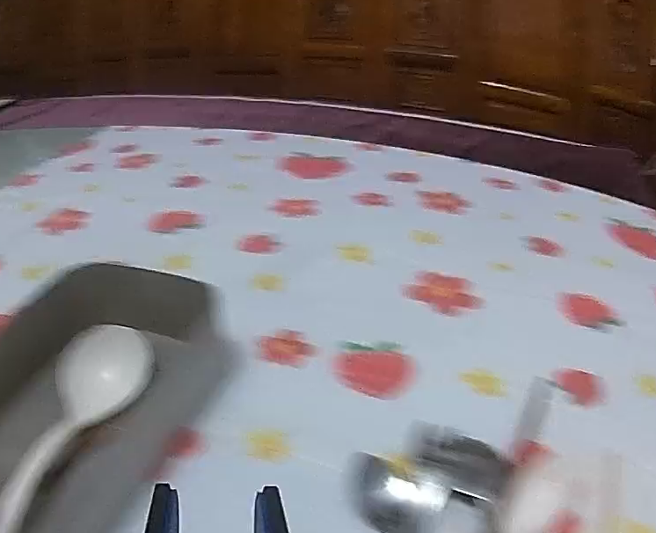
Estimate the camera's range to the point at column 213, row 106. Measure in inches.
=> approximately 51.0 in
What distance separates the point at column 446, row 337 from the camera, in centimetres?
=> approximately 37.1 cm
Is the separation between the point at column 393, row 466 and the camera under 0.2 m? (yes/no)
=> no
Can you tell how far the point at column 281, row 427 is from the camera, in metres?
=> approximately 0.296 m
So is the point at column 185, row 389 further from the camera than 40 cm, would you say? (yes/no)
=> no
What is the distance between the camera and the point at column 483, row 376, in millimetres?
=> approximately 339 mm
